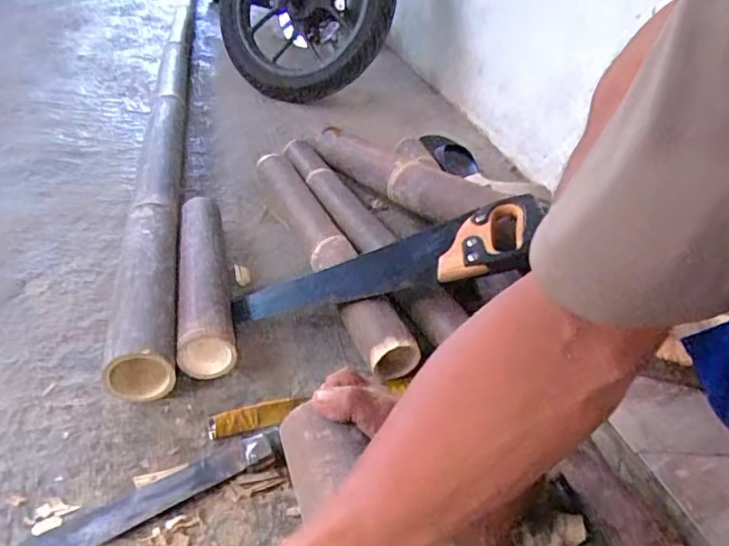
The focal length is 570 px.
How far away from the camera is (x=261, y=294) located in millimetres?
758

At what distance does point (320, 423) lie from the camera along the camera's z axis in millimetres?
469

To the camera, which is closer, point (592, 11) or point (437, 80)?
point (592, 11)

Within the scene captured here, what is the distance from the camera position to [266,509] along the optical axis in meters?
0.54

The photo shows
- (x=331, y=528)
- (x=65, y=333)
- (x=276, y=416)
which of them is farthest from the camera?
(x=65, y=333)

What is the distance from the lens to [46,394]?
617 millimetres

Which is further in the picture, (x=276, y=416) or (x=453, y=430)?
(x=276, y=416)

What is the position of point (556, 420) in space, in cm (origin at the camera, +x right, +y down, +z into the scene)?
(9.9, 7.6, 30.0)

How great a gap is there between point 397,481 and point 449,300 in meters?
0.47

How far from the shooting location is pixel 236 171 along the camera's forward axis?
1127mm

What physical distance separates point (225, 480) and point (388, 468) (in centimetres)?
31.8

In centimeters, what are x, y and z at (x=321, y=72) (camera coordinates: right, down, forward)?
(-11.0, -50.1, 141.1)

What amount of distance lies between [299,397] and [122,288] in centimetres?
24.5

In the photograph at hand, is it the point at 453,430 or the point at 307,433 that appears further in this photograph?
the point at 307,433

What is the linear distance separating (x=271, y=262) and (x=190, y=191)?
0.681 ft

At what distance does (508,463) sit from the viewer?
294 millimetres

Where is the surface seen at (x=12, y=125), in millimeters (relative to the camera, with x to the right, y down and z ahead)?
(-729, -304, 1137)

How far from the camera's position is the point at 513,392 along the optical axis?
294 mm

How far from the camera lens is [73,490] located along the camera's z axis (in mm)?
531

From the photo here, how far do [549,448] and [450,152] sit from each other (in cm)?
94.0

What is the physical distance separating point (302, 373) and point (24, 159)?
2.309ft

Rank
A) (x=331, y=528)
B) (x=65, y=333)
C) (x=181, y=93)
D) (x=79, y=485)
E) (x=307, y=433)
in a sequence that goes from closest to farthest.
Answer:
(x=331, y=528)
(x=307, y=433)
(x=79, y=485)
(x=65, y=333)
(x=181, y=93)

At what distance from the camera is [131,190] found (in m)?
1.00
